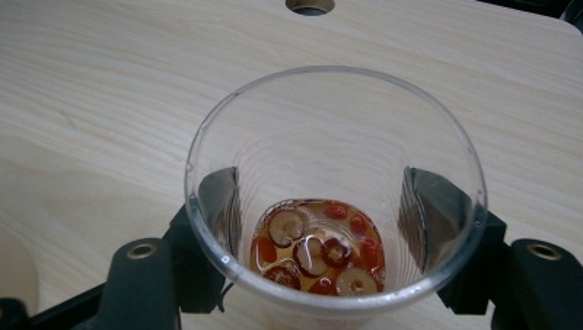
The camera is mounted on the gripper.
the spot at (579, 240) depth	17.4 centimetres
the spot at (12, 102) depth	22.7 centimetres
the spot at (496, 183) depth	19.5 centimetres
the spot at (315, 31) depth	28.8 centimetres
the spot at (0, 232) depth	17.0 centimetres
the spot at (344, 38) depth	28.2 centimetres
the spot at (181, 155) depth	20.3 centimetres
